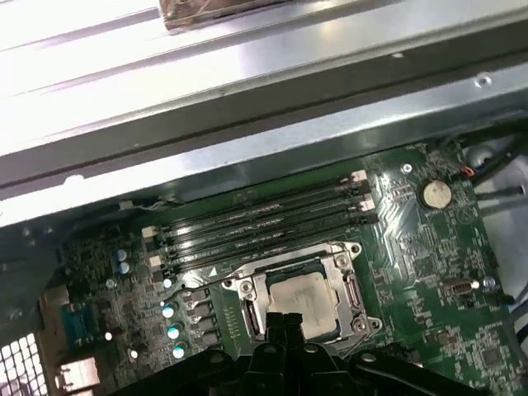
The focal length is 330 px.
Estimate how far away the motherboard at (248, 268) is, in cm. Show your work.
True size ≈ 30.9 cm
Opposite edges: (64, 268), (496, 268)
Size in the image = 496 - 64 = 432 px
Distance = focal length × true size / size in the image = 330 × 30.9 / 432 = 23.6 cm
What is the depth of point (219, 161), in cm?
8.9
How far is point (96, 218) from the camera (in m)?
0.198
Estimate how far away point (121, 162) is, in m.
0.088
